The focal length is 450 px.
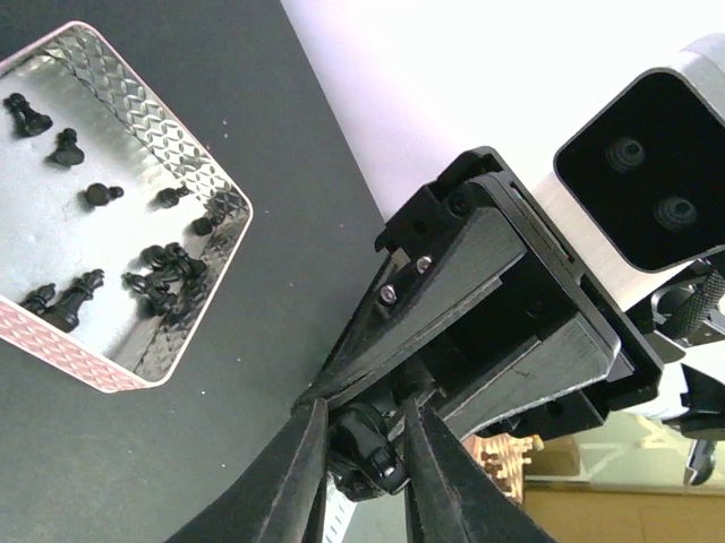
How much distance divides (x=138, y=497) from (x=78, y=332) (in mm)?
117

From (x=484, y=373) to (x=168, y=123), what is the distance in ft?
0.99

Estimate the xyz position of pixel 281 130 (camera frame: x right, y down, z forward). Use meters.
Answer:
(-0.095, -0.165, 0.510)

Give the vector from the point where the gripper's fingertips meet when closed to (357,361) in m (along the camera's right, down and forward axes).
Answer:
(-0.002, -0.012, 0.012)

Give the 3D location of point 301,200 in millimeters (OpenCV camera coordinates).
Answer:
(-73, -86, 518)

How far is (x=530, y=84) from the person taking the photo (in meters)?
0.57

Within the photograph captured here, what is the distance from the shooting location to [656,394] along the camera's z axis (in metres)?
0.14

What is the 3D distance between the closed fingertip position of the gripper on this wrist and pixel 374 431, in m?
0.009

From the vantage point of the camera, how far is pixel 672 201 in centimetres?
10.6

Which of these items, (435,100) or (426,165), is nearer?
(435,100)

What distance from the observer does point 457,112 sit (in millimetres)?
625

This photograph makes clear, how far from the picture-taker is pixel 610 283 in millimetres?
146

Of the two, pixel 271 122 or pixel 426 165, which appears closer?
pixel 271 122

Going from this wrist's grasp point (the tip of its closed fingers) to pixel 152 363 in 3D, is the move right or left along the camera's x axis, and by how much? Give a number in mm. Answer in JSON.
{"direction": "left", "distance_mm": 141}

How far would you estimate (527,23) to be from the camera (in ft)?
1.77

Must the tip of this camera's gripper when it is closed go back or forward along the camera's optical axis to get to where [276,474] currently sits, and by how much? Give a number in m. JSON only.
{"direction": "back", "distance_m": 0.034}

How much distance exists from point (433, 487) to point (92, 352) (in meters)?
0.24

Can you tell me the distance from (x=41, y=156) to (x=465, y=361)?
288 mm

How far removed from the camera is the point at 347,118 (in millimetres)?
681

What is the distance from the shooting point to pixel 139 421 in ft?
0.99

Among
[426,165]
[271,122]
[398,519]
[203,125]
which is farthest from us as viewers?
[426,165]

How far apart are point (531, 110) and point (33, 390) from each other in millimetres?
606

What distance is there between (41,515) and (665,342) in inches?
13.71

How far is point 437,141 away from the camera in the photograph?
2.152 ft

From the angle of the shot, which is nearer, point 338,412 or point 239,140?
point 338,412

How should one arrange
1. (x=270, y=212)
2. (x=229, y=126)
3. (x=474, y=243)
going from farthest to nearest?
(x=270, y=212) > (x=229, y=126) > (x=474, y=243)

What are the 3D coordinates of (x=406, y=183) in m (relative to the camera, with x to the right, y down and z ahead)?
(0.067, -0.144, 0.709)
